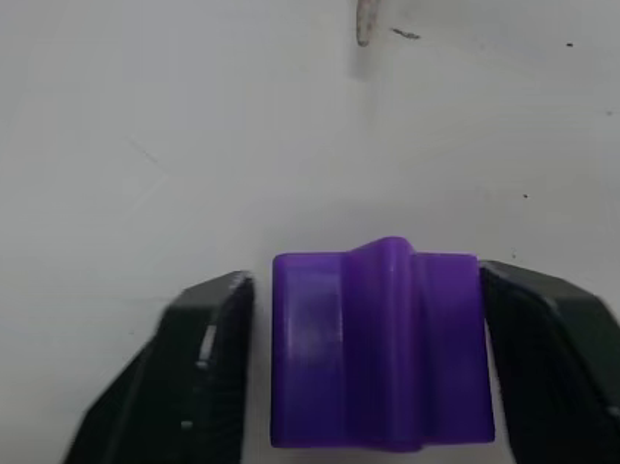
Q1. Give me the depth of the surface at x=307, y=233.
A1. Close to 10.7 cm.

Q2. What is the distance between the purple block at x=382, y=345 and the surface at x=156, y=131, measured point to point?
A2. approx 6.1 cm

Q3. Can you tell me whether the surface at x=551, y=358 or the surface at x=195, y=205 is closer to the camera?
A3. The surface at x=551, y=358 is in front.

